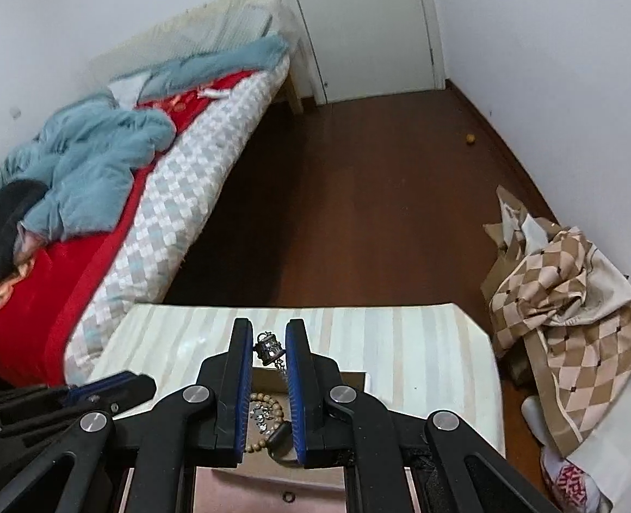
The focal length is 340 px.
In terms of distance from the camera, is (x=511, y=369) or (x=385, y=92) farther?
(x=385, y=92)

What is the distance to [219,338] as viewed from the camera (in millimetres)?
473

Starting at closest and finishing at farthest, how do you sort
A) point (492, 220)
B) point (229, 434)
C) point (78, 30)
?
point (229, 434) < point (492, 220) < point (78, 30)

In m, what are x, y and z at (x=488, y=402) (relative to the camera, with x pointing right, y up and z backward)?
(0.206, -0.168, -0.326)

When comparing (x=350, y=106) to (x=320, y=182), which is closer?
(x=320, y=182)

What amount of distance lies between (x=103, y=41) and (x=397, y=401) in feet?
9.340

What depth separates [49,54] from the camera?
5.199 feet

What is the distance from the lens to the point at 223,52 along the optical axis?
5.521ft

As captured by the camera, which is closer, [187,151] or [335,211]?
[187,151]

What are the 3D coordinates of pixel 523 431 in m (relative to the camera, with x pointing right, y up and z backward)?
(0.523, -0.423, -0.620)

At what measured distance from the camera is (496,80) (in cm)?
121.0

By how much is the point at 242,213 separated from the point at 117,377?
133.9 centimetres

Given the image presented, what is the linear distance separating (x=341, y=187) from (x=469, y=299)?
29.91 inches

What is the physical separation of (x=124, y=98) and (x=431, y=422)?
2.341 m

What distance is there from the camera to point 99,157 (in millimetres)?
760

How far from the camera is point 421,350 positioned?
39.6 cm

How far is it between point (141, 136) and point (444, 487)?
1036 mm

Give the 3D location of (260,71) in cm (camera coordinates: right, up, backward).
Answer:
(-24.5, 90.9, -145.7)

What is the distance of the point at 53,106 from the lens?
67.83 inches

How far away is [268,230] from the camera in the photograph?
1.351m

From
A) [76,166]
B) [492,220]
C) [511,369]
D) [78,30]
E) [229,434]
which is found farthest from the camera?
[78,30]

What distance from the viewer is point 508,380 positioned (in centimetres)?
72.5

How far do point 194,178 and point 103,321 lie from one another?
46.5 cm
